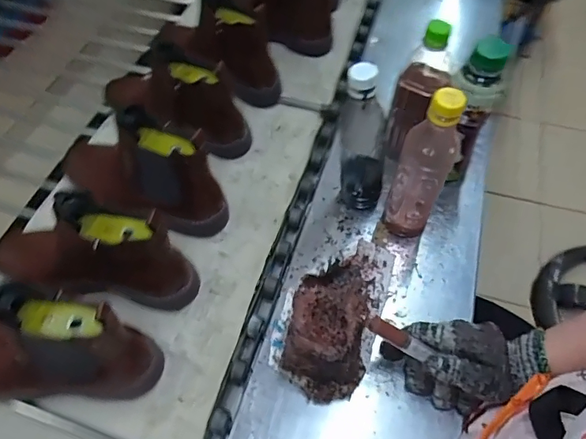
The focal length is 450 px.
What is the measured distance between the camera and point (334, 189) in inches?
25.00

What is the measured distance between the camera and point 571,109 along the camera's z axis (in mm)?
1740

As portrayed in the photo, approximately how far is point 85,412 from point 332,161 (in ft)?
1.493

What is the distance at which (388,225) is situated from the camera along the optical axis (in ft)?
1.962

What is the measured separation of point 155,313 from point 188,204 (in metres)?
0.147

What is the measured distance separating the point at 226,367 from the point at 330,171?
30.7 centimetres

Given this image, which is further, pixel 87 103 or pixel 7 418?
pixel 87 103

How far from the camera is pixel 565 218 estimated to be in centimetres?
150.8

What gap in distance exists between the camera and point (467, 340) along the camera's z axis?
17.56 inches

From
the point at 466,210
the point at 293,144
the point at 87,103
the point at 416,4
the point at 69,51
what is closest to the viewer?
the point at 466,210

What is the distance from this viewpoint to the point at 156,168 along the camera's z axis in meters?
0.567

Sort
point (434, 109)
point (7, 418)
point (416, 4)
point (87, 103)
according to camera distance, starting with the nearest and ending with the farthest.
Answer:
point (434, 109) < point (7, 418) < point (87, 103) < point (416, 4)

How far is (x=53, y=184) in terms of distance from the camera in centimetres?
69.2

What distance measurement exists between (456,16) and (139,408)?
1.579m

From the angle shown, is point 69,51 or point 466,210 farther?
point 69,51

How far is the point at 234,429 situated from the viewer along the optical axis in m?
0.471

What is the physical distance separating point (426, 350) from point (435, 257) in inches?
6.16

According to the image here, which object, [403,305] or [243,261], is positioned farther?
[243,261]

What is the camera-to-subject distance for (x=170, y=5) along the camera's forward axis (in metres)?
0.945

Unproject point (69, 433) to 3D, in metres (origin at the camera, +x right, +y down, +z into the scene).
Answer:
(-0.250, 0.239, 0.497)

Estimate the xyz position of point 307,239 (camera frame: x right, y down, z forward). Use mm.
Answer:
(19, 27, 594)

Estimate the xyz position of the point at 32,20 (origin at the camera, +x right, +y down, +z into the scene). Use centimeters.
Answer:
(-54.2, -41.4, 92.9)

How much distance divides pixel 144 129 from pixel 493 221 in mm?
1346
